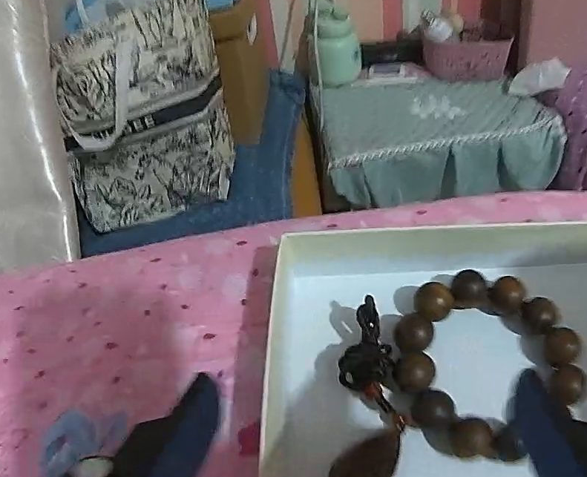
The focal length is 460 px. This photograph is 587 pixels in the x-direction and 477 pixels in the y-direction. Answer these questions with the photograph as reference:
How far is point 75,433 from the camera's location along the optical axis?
0.188 metres

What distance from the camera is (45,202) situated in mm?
460

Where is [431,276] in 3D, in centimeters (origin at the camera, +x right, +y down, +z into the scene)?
(7.1, 1.9, 23.0)

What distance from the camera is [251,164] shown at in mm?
783

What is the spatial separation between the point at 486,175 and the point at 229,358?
73.2 centimetres

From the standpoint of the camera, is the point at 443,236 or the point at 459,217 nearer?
the point at 443,236

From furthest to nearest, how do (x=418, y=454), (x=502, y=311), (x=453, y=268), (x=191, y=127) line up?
(x=191, y=127)
(x=453, y=268)
(x=502, y=311)
(x=418, y=454)

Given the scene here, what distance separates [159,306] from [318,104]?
76.0cm

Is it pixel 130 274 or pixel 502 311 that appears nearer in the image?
pixel 502 311

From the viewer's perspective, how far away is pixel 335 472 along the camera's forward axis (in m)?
0.167

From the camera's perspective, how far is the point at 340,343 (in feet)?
0.707

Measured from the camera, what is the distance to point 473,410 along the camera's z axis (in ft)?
0.598

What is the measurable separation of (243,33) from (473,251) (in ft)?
2.102

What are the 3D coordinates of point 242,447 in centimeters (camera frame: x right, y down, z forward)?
(-2.5, 9.2, 18.9)

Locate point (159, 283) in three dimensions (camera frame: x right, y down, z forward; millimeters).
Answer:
(-76, 25, 251)

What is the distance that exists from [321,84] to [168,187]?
446mm

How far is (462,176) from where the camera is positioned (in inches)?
31.75

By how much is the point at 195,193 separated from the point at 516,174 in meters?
0.580

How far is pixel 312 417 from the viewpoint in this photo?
194 mm

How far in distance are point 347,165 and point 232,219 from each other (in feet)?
0.748

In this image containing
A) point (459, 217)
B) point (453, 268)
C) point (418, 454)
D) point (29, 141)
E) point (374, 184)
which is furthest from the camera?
point (374, 184)

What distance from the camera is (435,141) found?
2.559 feet

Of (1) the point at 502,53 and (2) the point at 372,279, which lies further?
(1) the point at 502,53
